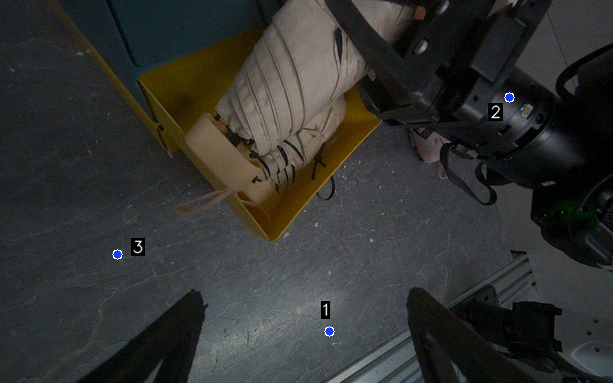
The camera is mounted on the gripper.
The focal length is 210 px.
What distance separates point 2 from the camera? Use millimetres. 133
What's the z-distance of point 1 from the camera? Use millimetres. 316
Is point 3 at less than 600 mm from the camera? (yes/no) yes
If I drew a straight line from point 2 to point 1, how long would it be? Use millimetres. 327
